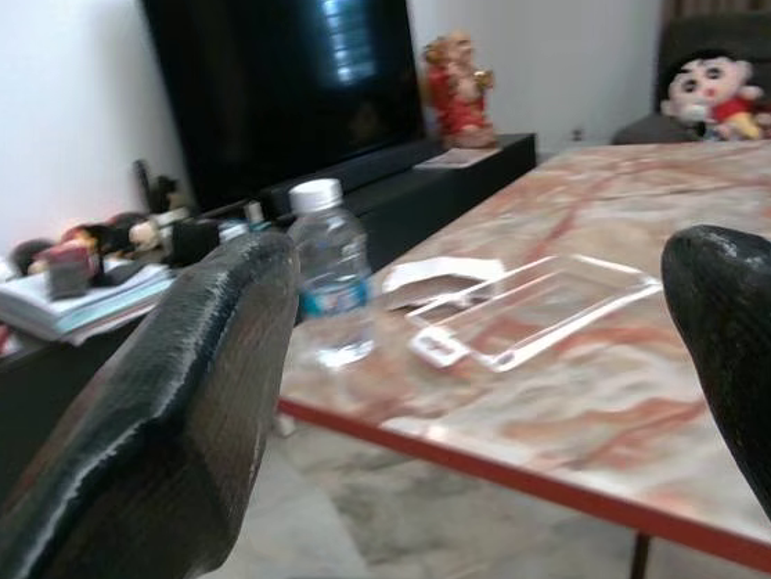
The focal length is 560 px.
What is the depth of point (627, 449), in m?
0.293
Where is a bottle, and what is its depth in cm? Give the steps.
Position in the image: (330, 277)
Edges: (318, 179), (346, 362)
Size in the image = √((346 − 318)² + (362 − 179)²) = 185 px
Physical size ≈ 13.4 cm
Distance from the camera = focal length × physical size / size in the image = 560 × 13.4 / 185 = 40.6 cm
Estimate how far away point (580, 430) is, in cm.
31.1
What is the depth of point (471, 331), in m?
0.428
